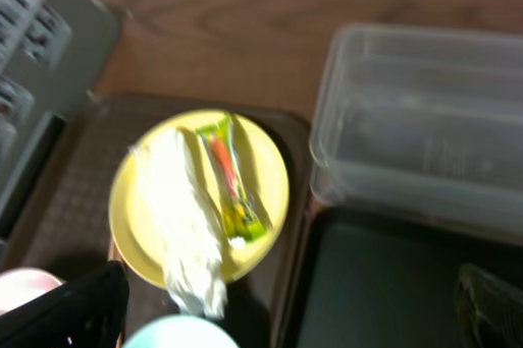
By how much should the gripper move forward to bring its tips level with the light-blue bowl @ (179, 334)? It's 13.1 centimeters.
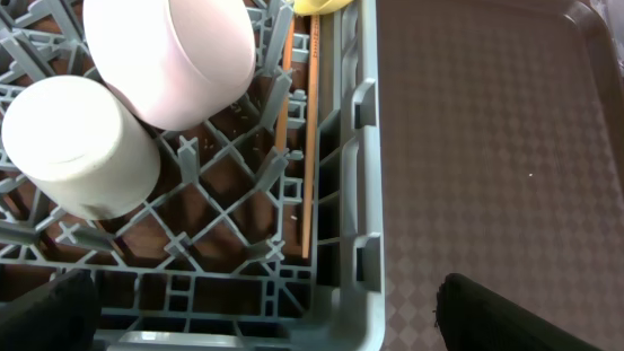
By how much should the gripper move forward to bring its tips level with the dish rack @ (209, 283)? It's 12.7 centimeters.
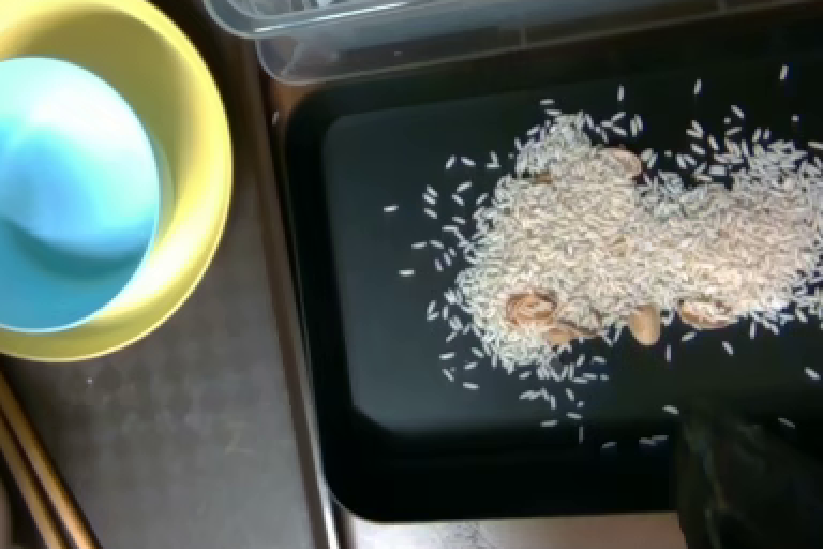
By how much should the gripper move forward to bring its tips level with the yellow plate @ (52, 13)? It's 27.7 centimeters.
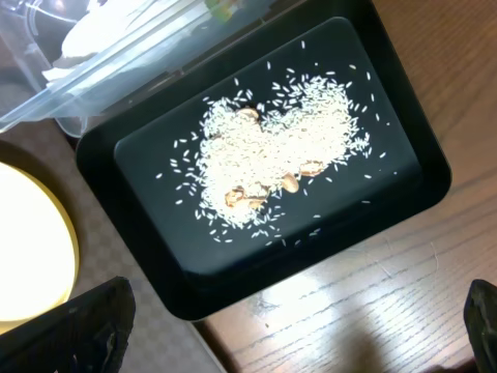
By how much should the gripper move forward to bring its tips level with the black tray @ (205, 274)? It's 19.3 centimeters.
